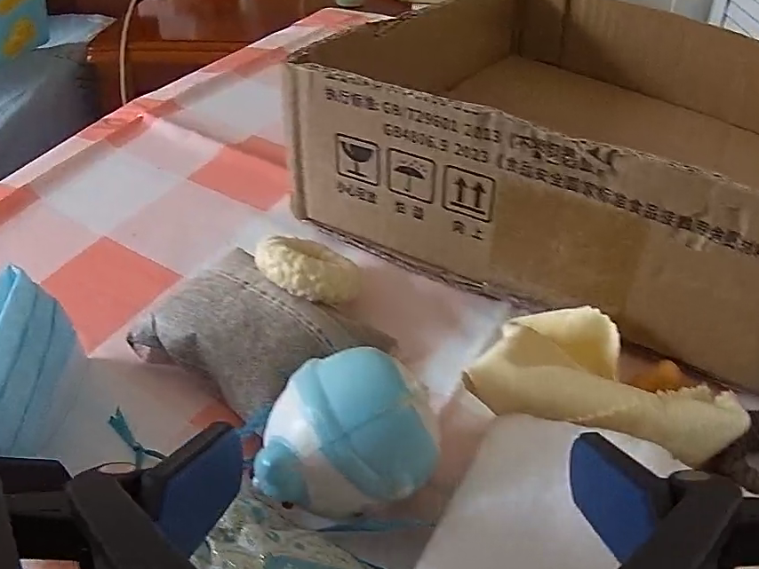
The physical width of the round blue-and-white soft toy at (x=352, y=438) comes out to 47mm.
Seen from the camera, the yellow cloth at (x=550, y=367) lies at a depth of 201mm.
